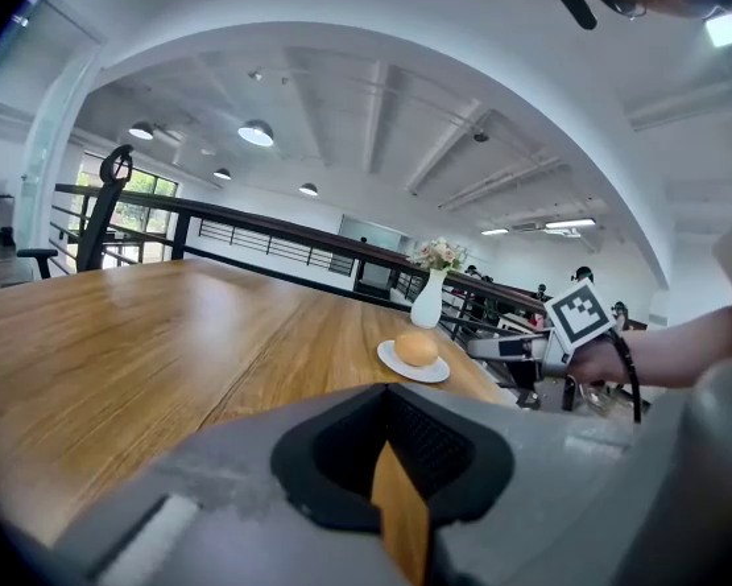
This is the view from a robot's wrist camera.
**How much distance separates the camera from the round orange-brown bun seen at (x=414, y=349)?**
0.36 m.

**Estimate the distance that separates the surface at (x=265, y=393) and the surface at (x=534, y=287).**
5.84 m.

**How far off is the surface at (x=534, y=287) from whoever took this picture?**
4.07 m.

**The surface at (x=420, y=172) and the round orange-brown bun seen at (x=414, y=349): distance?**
4.96 m.

